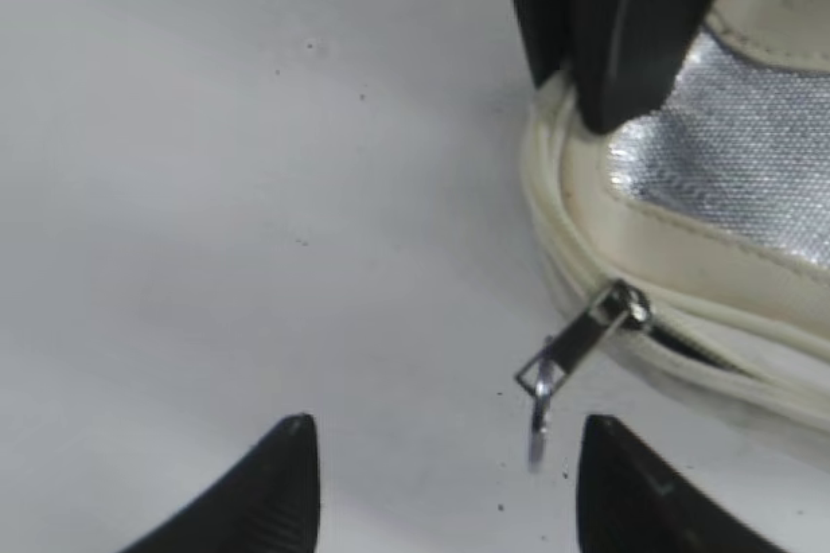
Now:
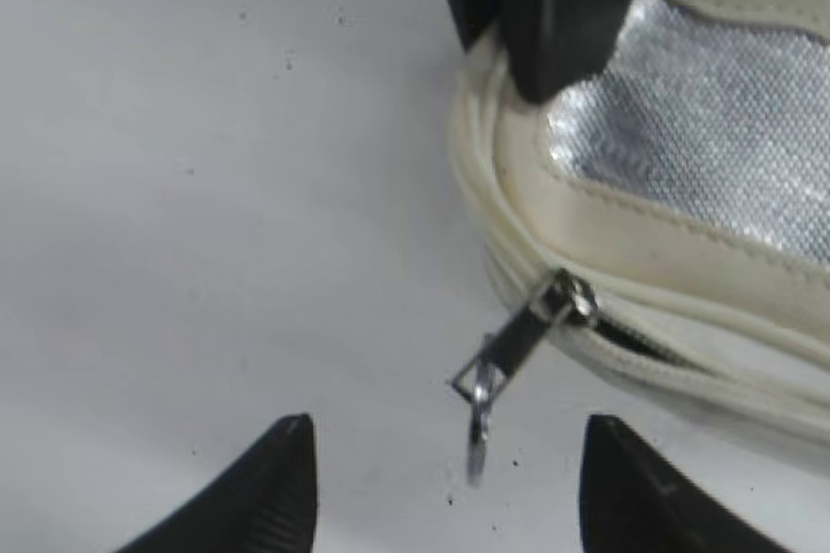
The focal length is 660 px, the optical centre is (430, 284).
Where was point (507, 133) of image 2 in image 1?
[573, 159]
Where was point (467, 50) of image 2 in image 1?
[538, 86]
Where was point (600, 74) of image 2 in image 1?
[658, 110]
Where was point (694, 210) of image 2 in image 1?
[745, 232]
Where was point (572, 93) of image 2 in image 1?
[632, 126]
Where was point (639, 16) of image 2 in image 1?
[696, 60]
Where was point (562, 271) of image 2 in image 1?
[620, 281]
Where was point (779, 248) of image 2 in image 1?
[824, 268]
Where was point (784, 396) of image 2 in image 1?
[827, 404]
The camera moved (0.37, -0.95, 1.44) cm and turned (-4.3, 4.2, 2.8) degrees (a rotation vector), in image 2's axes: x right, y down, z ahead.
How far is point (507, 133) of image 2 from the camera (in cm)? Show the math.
Same point in image 1: (573, 159)
Lens distortion: small
Without the rotation = (573, 159) rotated by (4.3, -4.2, -2.8) degrees = (518, 103)
Disparity in y = 103 - 133 = -30 px
Pixels from centre = 103 - 284 = -181 px
Depth = (focal length · move down - pixels from centre · move ahead) / disparity = (660 · (-0.95) - (-181) · 1.44) / (-30) = (-627 - (-260.64)) / (-30) = -366.36 / (-30) = 12.2 cm
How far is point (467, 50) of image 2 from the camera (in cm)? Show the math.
Same point in image 1: (538, 86)
Lens distortion: small
Without the rotation = (538, 86) rotated by (4.3, -4.2, -2.8) degrees = (480, 29)
Disparity in y = 29 - 50 = -21 px
Pixels from centre = 29 - 284 = -255 px
Depth = (focal length · move down - pixels from centre · move ahead) / disparity = (660 · (-0.95) - (-255) · 1.44) / (-21) = (-627 - (-367.2)) / (-21) = -259.8 / (-21) = 12.4 cm
